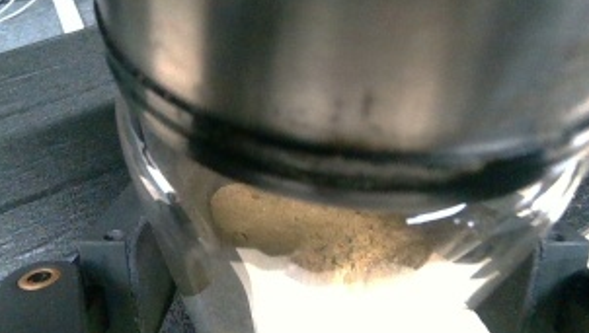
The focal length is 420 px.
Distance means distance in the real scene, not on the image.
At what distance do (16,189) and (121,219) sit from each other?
0.076 meters

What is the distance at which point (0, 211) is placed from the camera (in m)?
0.124

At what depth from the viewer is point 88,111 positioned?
0.151 meters

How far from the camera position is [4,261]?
0.113 metres

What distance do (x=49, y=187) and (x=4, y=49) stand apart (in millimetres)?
1651

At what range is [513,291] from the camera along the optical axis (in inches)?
3.05

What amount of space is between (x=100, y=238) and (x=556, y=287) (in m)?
0.078

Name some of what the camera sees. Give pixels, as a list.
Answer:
- steel-lidded jar (367, 148)

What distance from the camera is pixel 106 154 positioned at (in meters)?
0.138

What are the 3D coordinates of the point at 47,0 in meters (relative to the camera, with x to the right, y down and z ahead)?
(-0.983, -0.661, 1.618)

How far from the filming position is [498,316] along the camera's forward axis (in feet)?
0.270

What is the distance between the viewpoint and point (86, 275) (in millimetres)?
70

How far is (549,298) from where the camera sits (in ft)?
0.245

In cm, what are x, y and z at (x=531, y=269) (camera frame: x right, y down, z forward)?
(4.0, 1.7, 7.3)
